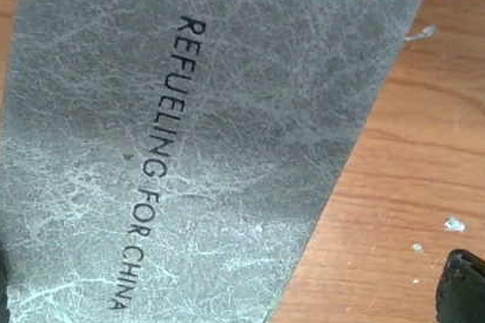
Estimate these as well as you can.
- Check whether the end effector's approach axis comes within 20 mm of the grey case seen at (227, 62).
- no
